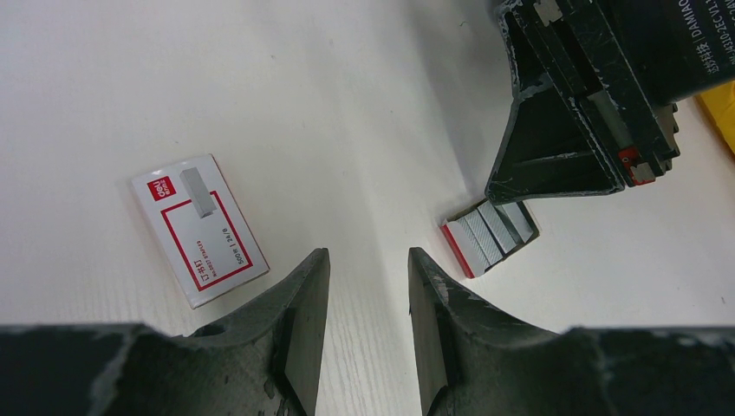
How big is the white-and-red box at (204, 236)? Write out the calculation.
Physical size ~ 6.8 cm
Edges: (169, 165), (231, 289)
Apparent size = sqrt((231 - 169)**2 + (289 - 165)**2) = 139 px
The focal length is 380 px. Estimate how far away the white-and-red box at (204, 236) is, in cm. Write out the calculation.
Distance = focal length * physical size / apparent size = 380 * 6.8 / 139 = 18.6 cm
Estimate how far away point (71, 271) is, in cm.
16.5
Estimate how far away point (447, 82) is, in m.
0.28
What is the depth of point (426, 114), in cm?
26.7
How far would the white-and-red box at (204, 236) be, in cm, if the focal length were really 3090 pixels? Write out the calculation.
Distance = focal length * physical size / apparent size = 3090 * 6.8 / 139 = 151.2 cm
